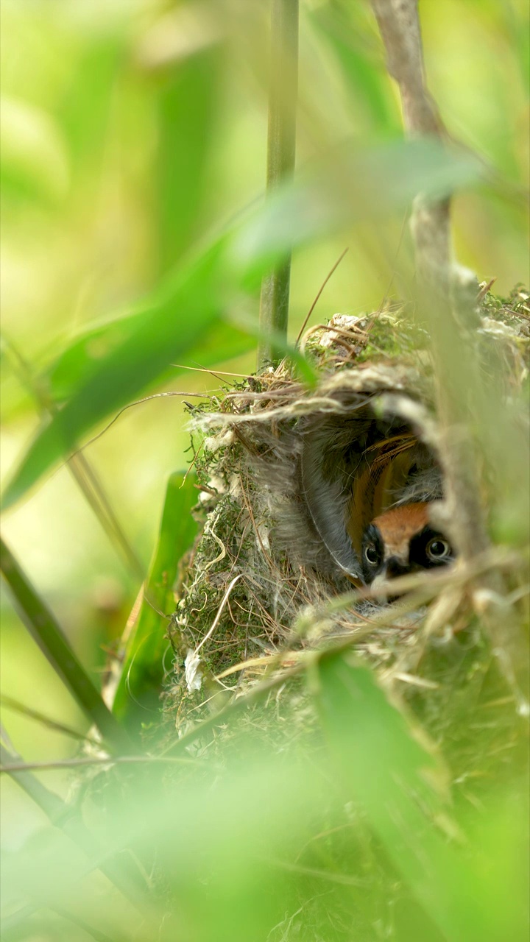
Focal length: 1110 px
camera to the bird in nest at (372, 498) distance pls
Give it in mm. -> 226 mm or so.
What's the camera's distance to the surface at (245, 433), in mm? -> Its depth is about 178 mm.
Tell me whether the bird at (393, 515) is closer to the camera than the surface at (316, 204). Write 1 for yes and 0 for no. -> 0
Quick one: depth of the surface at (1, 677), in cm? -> Around 22.0 cm.
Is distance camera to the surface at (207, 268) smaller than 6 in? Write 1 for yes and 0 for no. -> 1
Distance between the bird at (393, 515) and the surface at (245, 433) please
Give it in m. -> ~0.040 m
